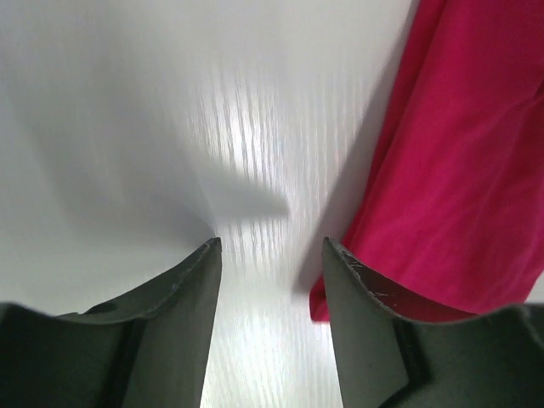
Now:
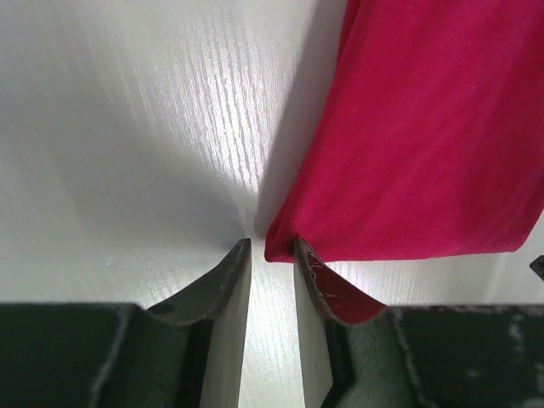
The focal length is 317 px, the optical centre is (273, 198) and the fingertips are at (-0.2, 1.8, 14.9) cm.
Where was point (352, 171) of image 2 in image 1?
[383, 251]
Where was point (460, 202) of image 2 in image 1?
[464, 272]
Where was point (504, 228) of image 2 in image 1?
[501, 296]
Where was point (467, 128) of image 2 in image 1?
[466, 215]
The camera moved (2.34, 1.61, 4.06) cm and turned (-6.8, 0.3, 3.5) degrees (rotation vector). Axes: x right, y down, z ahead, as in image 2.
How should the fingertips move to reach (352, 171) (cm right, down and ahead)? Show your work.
Match in image 1: (383, 251)
Lens distortion: small
With the camera's turn undone = (383, 251) rotated by (6.8, -0.3, -3.5) degrees = (382, 206)
Shift in y = 206 − 171 = 35 px
Pixels from centre = 206 − 198 = 8 px
Depth = (focal length × move down − pixels from centre × move ahead) / shift = (317 × 1.61 − 8 × 4.06) / 35 = (510.37 − 32.48) / 35 = 477.89 / 35 = 13.7 cm
Right of the camera = (x − centre x) × depth / focal length = (352 − 273) × 13.7 / 317 = 3.4 cm
Down from the camera = (y − centre y) × depth / focal length = (171 − 198) × 13.7 / 317 = -1.2 cm
Offset = (right, down, depth) − fingertips = (3.4, -1.2, 13.7) − (-0.2, 1.8, 14.9) = (3.6, -3.0, -1.2) cm
Is that point where the fingertips would close? no
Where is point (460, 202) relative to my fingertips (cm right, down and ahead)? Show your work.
Match in image 1: (464, 272)
Lens distortion: small, but the shift is too small to rely on once the turn is undone
Estimated depth ≈ 18.8 cm
Right of the camera ≈ 11.3 cm
Down from the camera ≈ 0.3 cm
Offset = (right, down, depth) − fingertips = (11.3, 0.3, 18.8) − (-0.2, 1.8, 14.9) = (11.5, -1.5, 3.9) cm
Is that point where the fingertips would close? no
